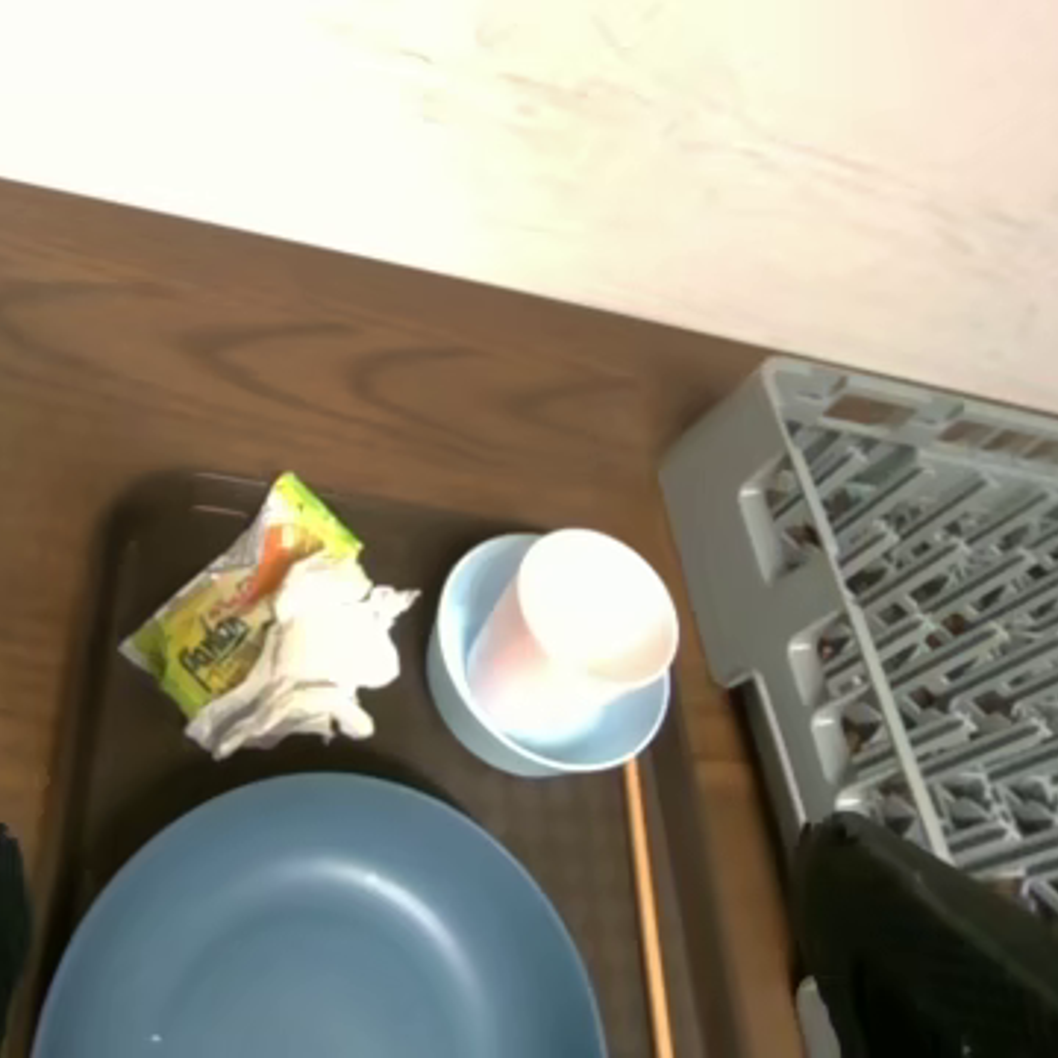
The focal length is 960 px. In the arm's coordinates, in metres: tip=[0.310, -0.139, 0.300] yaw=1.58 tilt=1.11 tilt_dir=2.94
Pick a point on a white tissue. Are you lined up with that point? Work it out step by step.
White tissue: at (330, 656)
Spot straight below the gripper: below the picture
Gap right in the picture ≈ 0.078 m
Gap up in the picture ≈ 0.170 m
Picture right, in the arm's axes = (cos(yaw), sin(yaw)) = (cos(1.58), sin(1.58)) = (-0.009, 1.000)
Picture up, in the arm's axes = (-sin(yaw), cos(yaw)) = (-1.000, -0.009)
Move = gap right × picture right + gap up × picture up = 0.078 × (-0.009, 1.000) + 0.170 × (-1.000, -0.009) = (-0.171, 0.076) m
New position = tip + move = (0.310, -0.139) + (-0.171, 0.076) = (0.139, -0.063) m
Distance to move = √((-0.171)² + 0.076²) = 0.187 m
Lined up (within 0.02 m)? 0.187 ≥ 0.02, so no
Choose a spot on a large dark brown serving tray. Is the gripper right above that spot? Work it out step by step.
Large dark brown serving tray: at (136, 777)
Spot straight below the gripper: below the picture
Gap right in the picture ≈ 0.006 m
Gap up in the picture ≈ 0.112 m
Picture right, in the arm's axes = (cos(yaw), sin(yaw)) = (cos(1.58), sin(1.58)) = (-0.009, 1.000)
Picture up, in the arm's axes = (-sin(yaw), cos(yaw)) = (-1.000, -0.009)
Move = gap right × picture right + gap up × picture up = 0.006 × (-0.009, 1.000) + 0.112 × (-1.000, -0.009) = (-0.112, 0.005) m
New position = tip + move = (0.310, -0.139) + (-0.112, 0.005) = (0.198, -0.134) m
Distance to move = √((-0.112)² + 0.005²) = 0.112 m
Lined up (within 0.02 m)? 0.112 ≥ 0.02, so no
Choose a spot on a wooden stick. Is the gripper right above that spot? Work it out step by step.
Wooden stick: at (639, 809)
Spot straight below the gripper: below the picture
Gap right in the picture ≈ 0.242 m
Gap up in the picture ≈ 0.128 m
Picture right, in the arm's axes = (cos(yaw), sin(yaw)) = (cos(1.58), sin(1.58)) = (-0.009, 1.000)
Picture up, in the arm's axes = (-sin(yaw), cos(yaw)) = (-1.000, -0.009)
Move = gap right × picture right + gap up × picture up = 0.242 × (-0.009, 1.000) + 0.128 × (-1.000, -0.009) = (-0.130, 0.241) m
New position = tip + move = (0.310, -0.139) + (-0.130, 0.241) = (0.180, 0.102) m
Distance to move = √((-0.130)² + 0.241²) = 0.274 m
Lined up (within 0.02 m)? 0.274 ≥ 0.02, so no
